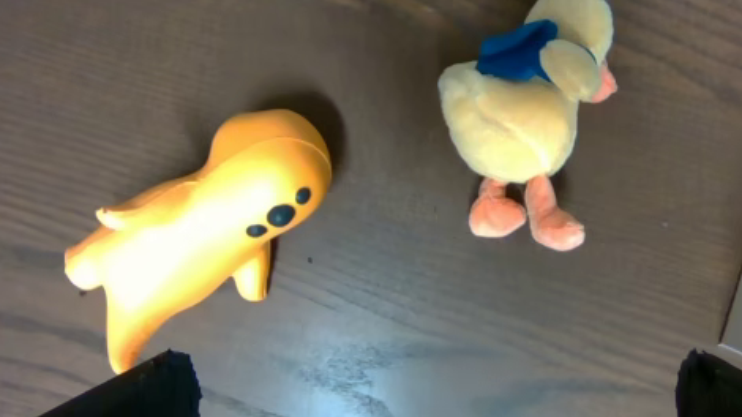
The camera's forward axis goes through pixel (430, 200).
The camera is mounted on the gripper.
- Using camera axes x right, y down, z forward, what displacement in millimetres would take the gripper's fingertips to the orange toy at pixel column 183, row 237?
= (-116, -16, 147)
- Quick one: the yellow plush duck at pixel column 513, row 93 relative to the gripper fingertips, in millimetres, axes x right, y down, z forward?
= (41, -85, 154)
